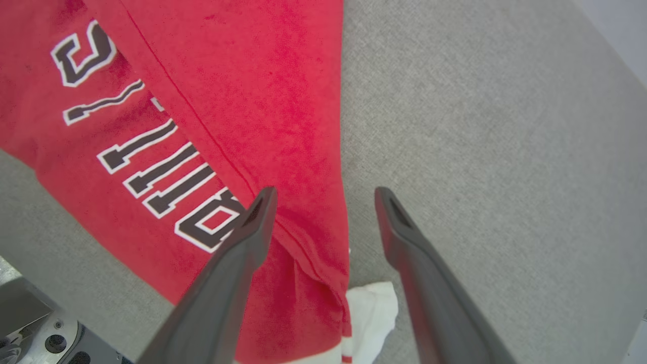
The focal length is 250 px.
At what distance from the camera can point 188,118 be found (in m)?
0.14

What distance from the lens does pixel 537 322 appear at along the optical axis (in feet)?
0.60

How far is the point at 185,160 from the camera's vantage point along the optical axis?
0.14 meters

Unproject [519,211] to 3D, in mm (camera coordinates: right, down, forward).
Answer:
(154, 25, 188)

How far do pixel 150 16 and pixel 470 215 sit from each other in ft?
0.80

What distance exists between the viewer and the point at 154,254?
0.14m

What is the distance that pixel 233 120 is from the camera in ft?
0.47

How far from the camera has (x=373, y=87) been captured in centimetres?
16.9

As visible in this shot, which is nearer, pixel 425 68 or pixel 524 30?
pixel 425 68

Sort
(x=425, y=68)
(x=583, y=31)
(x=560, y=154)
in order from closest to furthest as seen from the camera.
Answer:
(x=425, y=68), (x=560, y=154), (x=583, y=31)

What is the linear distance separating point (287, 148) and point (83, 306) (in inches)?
6.40

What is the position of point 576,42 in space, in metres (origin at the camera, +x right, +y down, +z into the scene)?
(0.244, -0.131, 0.221)

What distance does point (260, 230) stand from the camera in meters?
0.09

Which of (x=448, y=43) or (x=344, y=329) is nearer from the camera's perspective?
(x=344, y=329)

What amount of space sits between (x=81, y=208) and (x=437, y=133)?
0.23 m

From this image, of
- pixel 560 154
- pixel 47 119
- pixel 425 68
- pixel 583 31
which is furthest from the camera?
pixel 583 31

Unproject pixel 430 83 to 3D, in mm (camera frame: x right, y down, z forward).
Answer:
(79, -69, 177)

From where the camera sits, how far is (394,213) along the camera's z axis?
3.57 inches

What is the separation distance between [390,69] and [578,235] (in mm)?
213

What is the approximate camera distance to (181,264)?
0.447ft

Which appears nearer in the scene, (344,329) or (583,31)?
(344,329)

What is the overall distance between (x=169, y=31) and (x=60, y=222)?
0.440ft

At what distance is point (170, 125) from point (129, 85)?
0.03 meters
